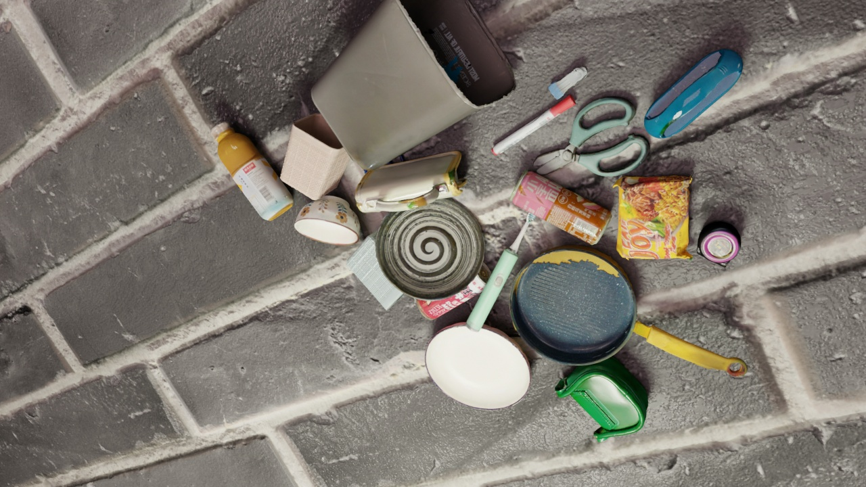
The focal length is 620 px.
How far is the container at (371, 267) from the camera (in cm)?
107.3
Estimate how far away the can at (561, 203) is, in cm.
94.3
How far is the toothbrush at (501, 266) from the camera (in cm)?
100.2
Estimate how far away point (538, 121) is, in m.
0.927
